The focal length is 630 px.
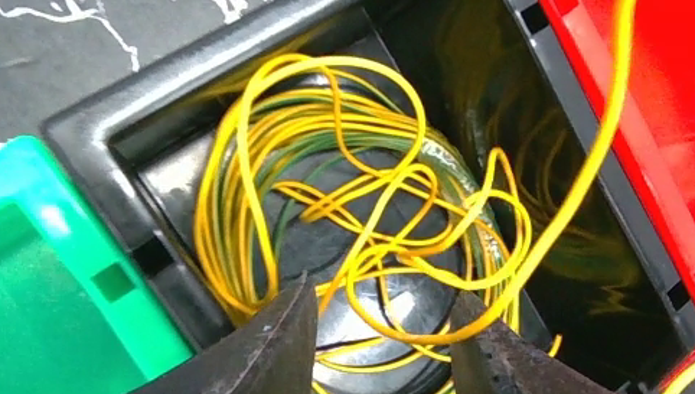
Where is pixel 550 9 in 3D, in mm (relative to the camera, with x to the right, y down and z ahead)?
(53, -49, 162)

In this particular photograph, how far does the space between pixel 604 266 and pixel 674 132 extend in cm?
11.0

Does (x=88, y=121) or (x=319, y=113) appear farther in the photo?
(x=319, y=113)

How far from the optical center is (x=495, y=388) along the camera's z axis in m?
0.088

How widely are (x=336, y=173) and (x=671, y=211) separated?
0.360ft

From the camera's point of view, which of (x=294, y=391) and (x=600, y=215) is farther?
(x=600, y=215)

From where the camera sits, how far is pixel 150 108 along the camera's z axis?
136 millimetres

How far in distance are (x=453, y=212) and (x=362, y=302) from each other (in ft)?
0.154

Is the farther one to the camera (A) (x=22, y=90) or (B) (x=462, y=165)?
(B) (x=462, y=165)

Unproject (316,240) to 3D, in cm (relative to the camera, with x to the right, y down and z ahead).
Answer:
(-1.1, 1.6, 22.3)

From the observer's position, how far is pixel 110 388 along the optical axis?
204 mm

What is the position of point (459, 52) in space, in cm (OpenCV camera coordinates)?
(3.5, -4.4, 19.3)

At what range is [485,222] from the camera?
0.228m

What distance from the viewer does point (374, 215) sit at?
219 mm

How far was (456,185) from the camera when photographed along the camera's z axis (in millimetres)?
226

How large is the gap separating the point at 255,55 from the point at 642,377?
0.161 m

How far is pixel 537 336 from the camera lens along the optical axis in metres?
0.246

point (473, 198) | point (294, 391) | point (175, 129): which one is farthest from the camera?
point (473, 198)

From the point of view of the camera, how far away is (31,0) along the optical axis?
0.668 ft

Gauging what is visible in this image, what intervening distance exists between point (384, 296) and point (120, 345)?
0.090 meters

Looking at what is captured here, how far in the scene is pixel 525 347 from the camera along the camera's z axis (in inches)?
4.10

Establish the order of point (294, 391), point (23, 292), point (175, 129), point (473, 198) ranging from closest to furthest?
point (294, 391)
point (175, 129)
point (23, 292)
point (473, 198)

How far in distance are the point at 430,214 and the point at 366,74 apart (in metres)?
0.056
